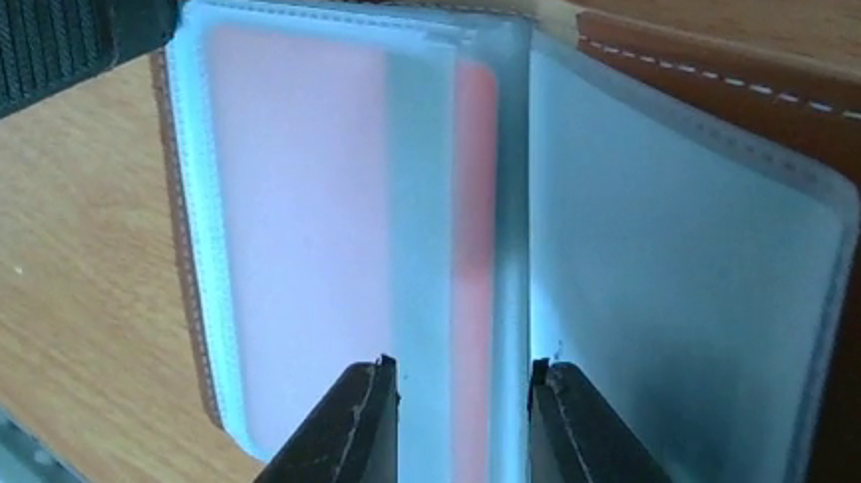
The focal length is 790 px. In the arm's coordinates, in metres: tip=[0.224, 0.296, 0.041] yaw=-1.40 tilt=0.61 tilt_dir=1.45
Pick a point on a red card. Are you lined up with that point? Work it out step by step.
Red card: pixel (474, 273)
Spot straight below the gripper: (544, 330)
Gap right in the image ~ -0.010 m
Gap up in the image ~ 0.007 m
Image right, in the arm's axes = (cos(yaw), sin(yaw)) = (cos(-1.40), sin(-1.40)) = (0.170, -0.985)
Image up, in the arm's axes = (-sin(yaw), cos(yaw)) = (0.985, 0.170)
Move = gap right * image right + gap up * image up = -0.010 * (0.170, -0.985) + 0.007 * (0.985, 0.170) = (0.005, 0.011) m
Target = tip + move = (0.224, 0.296) + (0.005, 0.011) = (0.229, 0.307) m
Length of the move = sqrt(0.005**2 + 0.011**2) = 0.012 m
Lined up (within 0.02 m)? 0.012 < 0.02, so yes
